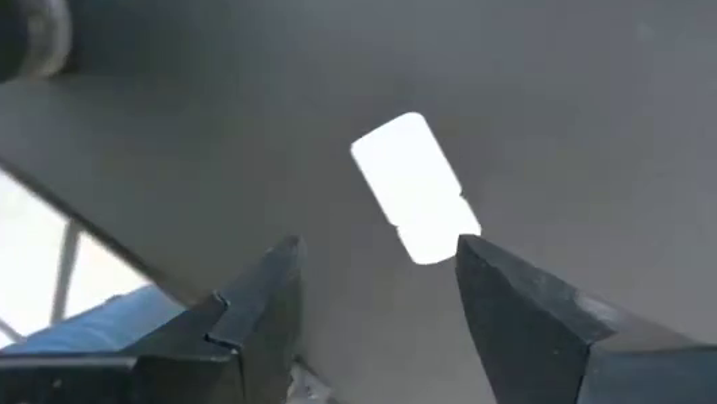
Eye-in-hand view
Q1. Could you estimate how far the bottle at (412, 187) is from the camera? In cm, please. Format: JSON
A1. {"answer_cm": 21.3}

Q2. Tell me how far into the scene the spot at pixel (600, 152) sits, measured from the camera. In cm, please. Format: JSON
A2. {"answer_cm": 18.4}

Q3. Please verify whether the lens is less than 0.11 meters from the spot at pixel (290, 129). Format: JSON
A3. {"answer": false}

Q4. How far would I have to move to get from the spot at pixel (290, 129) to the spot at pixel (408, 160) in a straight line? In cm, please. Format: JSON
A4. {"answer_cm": 6.6}

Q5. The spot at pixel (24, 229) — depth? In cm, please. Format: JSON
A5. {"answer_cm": 33.8}

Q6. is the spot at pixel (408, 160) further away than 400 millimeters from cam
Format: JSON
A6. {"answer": false}

